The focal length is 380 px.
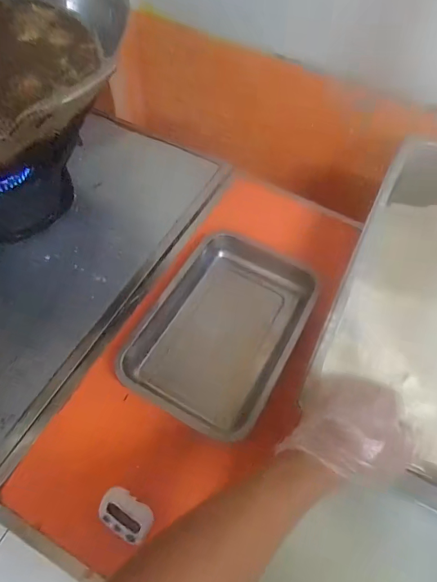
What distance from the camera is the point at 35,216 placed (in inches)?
26.27

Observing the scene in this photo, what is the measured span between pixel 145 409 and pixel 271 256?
1.073ft

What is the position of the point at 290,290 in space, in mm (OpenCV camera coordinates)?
(124, -1, 666)

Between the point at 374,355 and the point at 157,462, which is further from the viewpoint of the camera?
the point at 374,355

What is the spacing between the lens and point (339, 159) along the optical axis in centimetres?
83.3

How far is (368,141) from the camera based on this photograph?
79.7 cm

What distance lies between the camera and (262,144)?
0.91 metres

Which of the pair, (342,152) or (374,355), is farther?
(342,152)

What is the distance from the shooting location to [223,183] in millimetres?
760

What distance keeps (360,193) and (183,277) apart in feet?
1.53

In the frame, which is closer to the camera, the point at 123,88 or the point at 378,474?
the point at 378,474

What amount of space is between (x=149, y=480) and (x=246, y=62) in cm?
83.3

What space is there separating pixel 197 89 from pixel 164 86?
0.09 meters

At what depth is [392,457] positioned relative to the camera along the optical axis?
0.38 meters

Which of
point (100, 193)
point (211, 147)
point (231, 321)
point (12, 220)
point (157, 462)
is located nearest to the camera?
point (157, 462)

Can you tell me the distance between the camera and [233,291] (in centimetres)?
59.6

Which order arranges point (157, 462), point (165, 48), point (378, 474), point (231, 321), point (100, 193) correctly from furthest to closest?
point (165, 48) > point (100, 193) > point (231, 321) > point (157, 462) > point (378, 474)

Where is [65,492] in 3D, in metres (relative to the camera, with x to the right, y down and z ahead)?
(-0.201, 0.264, 0.503)

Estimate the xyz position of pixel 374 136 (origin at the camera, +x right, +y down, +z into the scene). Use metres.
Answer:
(0.320, -0.317, 0.788)

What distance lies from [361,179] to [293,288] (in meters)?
0.34

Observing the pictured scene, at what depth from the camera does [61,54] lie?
561mm

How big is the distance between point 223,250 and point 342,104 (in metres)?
0.41

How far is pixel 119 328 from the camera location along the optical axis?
608 millimetres
